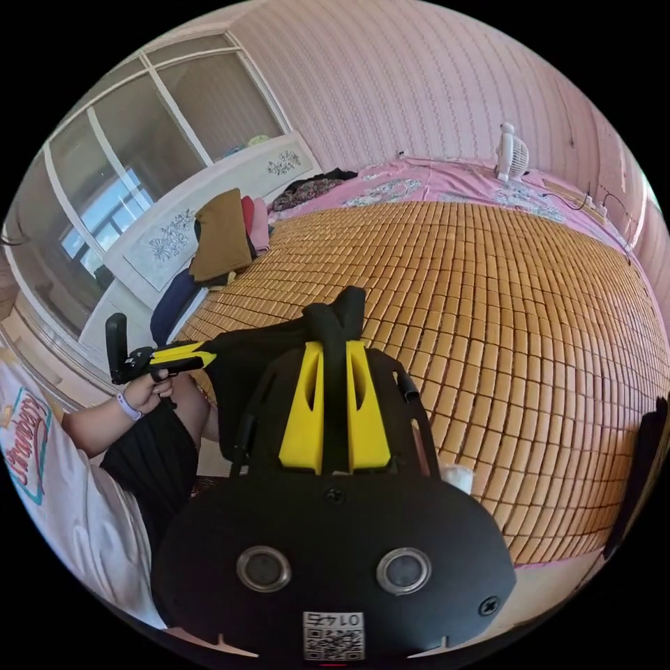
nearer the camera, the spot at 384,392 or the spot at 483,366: the spot at 384,392
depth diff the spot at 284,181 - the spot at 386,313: 87.2 centimeters
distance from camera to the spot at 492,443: 16.5 centimeters
